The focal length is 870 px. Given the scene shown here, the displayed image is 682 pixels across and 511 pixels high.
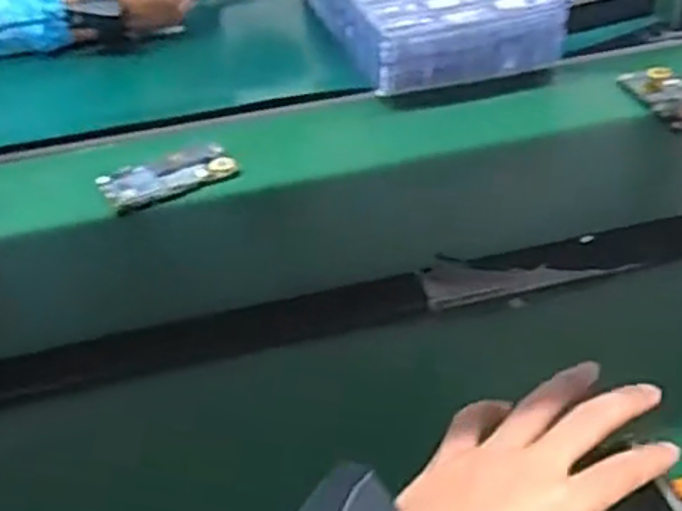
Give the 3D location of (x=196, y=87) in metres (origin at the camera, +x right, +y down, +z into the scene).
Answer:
(-0.202, -0.235, 1.224)

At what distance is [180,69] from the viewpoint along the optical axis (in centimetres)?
120.5

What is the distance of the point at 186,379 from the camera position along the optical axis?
0.68 metres

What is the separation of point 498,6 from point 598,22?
169 mm

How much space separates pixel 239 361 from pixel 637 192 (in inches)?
24.07

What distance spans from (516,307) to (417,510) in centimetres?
28.7

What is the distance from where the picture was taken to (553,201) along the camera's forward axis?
107.7cm

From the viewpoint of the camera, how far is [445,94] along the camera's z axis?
957 millimetres

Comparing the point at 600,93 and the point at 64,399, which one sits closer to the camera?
the point at 64,399

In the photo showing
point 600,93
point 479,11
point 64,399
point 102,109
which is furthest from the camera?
point 102,109

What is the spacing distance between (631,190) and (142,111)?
0.66 meters

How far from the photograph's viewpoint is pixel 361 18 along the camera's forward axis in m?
0.92

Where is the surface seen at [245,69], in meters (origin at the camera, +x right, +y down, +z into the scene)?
(-0.136, -0.263, 1.239)

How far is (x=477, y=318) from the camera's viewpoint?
67.1 centimetres

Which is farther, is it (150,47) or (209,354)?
(150,47)

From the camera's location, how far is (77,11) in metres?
1.03

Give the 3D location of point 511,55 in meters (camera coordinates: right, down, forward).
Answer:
(0.180, -0.211, 0.917)

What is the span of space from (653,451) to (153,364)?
1.251ft

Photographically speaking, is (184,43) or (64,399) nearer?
(64,399)

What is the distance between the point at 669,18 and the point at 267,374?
640mm

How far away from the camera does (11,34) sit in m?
1.04

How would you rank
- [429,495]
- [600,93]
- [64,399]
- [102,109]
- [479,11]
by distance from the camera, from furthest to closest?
1. [102,109]
2. [600,93]
3. [479,11]
4. [64,399]
5. [429,495]

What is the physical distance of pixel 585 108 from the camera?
1.02m
